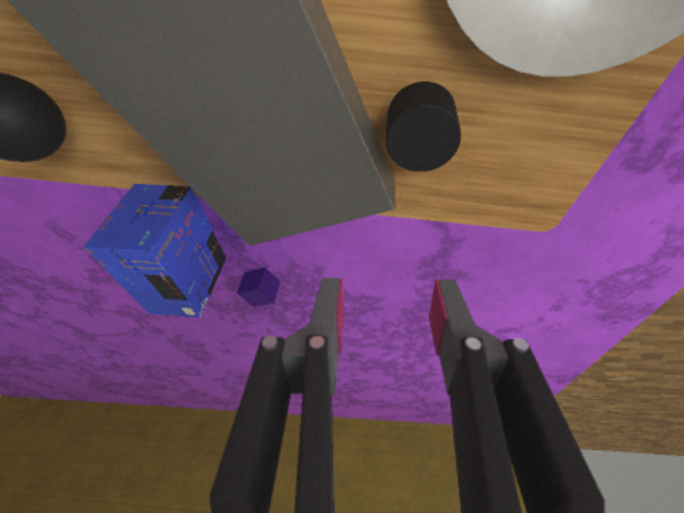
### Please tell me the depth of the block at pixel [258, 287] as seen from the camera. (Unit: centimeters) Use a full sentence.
From the viewpoint of this photo, the block at pixel [258, 287] is 37.8 centimeters away.

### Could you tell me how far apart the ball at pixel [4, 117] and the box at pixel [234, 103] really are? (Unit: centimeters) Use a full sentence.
Measured in 3D, the distance from the ball at pixel [4, 117] to the box at pixel [234, 103] is 14.6 centimeters.

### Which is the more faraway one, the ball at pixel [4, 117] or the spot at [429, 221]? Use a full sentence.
Comparing how far the ball at pixel [4, 117] and the spot at [429, 221] are from the camera, the farther is the spot at [429, 221].

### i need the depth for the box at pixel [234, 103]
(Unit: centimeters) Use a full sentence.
Measured from the camera, the box at pixel [234, 103] is 20.4 centimeters away.

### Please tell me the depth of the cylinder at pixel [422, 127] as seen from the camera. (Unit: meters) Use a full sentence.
Along the camera's viewing axis, the cylinder at pixel [422, 127] is 0.202 meters out.

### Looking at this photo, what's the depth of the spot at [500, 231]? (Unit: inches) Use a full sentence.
The camera is separated from the spot at [500, 231] by 12.0 inches.

